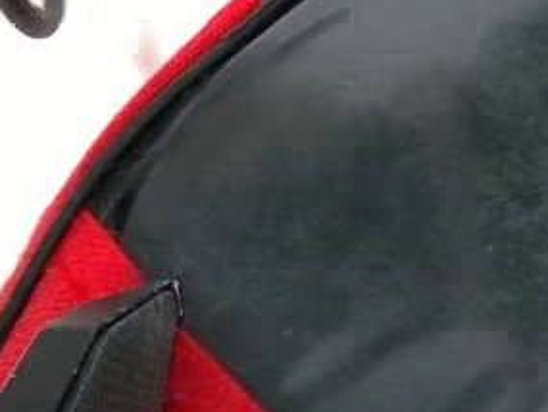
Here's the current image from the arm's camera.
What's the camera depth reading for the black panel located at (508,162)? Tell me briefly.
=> Close to 0.114 metres.
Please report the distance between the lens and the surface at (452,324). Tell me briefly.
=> 0.103 metres or so.
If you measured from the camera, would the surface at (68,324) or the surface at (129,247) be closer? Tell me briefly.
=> That would be the surface at (68,324).
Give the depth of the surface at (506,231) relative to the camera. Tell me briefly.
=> Looks like 0.109 metres.
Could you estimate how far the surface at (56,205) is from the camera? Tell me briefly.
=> Approximately 0.118 metres.
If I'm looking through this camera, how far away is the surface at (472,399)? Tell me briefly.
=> Roughly 0.097 metres.
